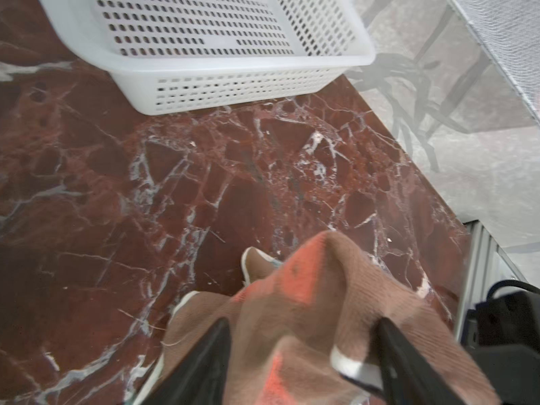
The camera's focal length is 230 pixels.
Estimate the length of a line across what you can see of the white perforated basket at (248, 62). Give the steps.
Physical size ≈ 32.1 cm
Edge pixels: (80, 57), (374, 57)
Apparent size = 374 − 80 = 294 px
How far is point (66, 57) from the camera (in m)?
0.234
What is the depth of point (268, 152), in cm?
31.7
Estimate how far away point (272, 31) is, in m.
0.391
